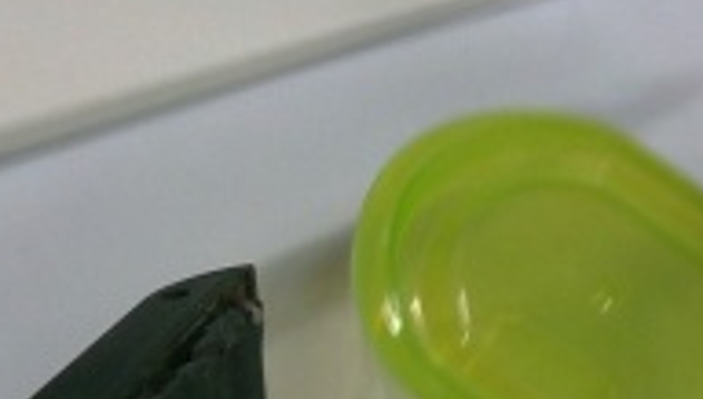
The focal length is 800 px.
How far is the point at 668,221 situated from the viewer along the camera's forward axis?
177 millimetres

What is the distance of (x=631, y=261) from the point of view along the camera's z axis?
171 mm

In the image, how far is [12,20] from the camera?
0.245 m

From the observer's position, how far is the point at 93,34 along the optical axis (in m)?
0.251

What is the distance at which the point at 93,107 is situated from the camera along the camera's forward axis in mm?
234

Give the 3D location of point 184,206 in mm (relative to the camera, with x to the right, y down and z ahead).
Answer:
(-44, 3, 228)

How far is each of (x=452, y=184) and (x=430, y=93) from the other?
126 mm

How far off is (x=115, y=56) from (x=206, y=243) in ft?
0.210

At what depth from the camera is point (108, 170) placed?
9.09 inches

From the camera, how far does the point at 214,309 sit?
9.1 cm

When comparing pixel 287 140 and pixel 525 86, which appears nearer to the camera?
pixel 287 140

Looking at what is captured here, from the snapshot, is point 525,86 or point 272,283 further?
point 525,86

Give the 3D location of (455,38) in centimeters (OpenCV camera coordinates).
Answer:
(4.2, -6.3, 32.0)

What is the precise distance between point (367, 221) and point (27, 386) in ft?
0.283

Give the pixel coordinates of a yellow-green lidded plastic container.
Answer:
(591, 334)

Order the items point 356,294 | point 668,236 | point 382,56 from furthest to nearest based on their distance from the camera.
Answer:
point 382,56 → point 668,236 → point 356,294

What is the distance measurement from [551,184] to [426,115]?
0.107 m

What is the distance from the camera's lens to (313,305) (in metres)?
0.215
